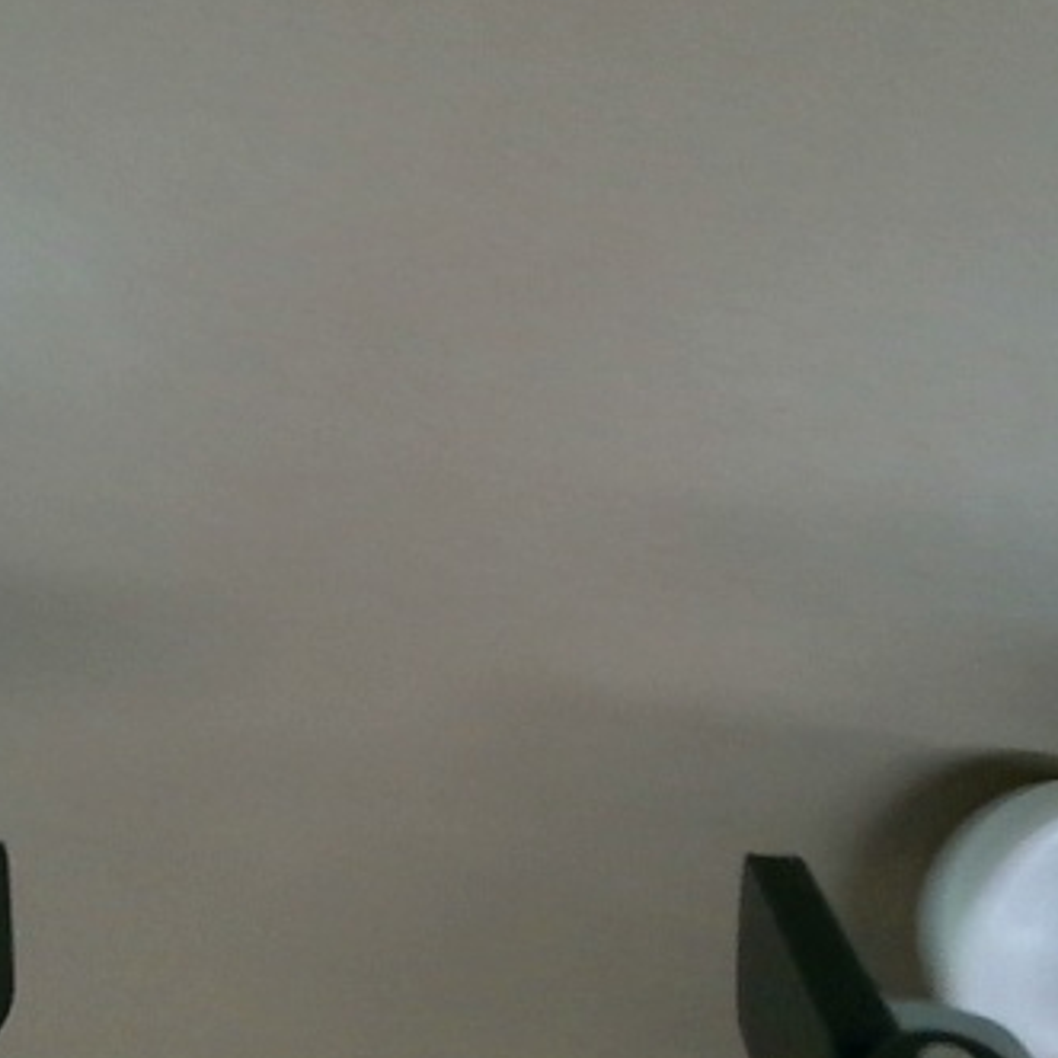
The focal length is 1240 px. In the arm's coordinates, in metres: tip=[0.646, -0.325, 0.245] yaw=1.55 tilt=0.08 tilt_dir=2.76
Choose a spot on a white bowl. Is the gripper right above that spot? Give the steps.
White bowl: pixel (963, 902)
Where the gripper would land: (403, 639)
Gap right in the picture ~ 0.174 m
Gap up in the picture ~ -0.083 m
Picture right, in the arm's axes = (cos(yaw), sin(yaw)) = (cos(1.55), sin(1.55)) = (0.021, 1.000)
Picture up, in the arm's axes = (-sin(yaw), cos(yaw)) = (-1.000, 0.021)
Move = gap right * picture right + gap up * picture up = 0.174 * (0.021, 1.000) + (-0.083) * (-1.000, 0.021) = (0.087, 0.172) m
New position = tip + move = (0.646, -0.325) + (0.087, 0.172) = (0.733, -0.153) m
Distance to move = sqrt(0.087**2 + 0.172**2) = 0.193 m
Lined up (within 0.02 m)? 0.193 >= 0.02, so no
